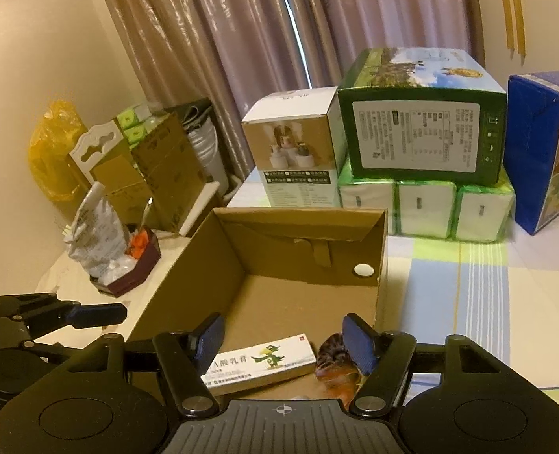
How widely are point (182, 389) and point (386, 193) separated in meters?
0.376

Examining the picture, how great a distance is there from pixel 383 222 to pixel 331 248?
7.7cm

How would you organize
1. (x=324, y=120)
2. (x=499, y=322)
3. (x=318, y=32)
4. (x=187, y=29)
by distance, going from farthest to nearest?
(x=187, y=29), (x=318, y=32), (x=324, y=120), (x=499, y=322)

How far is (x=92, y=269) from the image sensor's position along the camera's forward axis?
962 mm

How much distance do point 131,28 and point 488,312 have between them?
6.782ft

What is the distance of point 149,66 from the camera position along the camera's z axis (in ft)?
5.016

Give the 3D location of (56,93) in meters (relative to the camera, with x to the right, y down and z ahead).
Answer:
(-1.239, -0.773, 1.169)

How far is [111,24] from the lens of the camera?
131.8 cm

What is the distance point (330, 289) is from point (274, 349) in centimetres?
12.2

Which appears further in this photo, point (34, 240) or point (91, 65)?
point (91, 65)

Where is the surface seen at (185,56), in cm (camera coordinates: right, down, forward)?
(-53.2, -97.9, 141.8)

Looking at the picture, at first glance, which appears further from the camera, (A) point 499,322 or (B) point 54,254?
(B) point 54,254

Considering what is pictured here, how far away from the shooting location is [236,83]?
1.429 meters

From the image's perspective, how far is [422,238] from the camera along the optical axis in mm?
414

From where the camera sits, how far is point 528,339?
0.243m

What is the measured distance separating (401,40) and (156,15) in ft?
4.294

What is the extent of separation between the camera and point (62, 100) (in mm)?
1137

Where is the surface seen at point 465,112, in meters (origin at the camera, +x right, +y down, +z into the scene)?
(0.210, -0.135, 0.271)

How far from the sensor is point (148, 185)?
1.046 meters

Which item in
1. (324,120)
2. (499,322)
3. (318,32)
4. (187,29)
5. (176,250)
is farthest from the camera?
(187,29)

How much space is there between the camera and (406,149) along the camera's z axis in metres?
0.336

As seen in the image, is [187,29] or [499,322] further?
[187,29]

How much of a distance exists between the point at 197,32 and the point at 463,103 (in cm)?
143.5
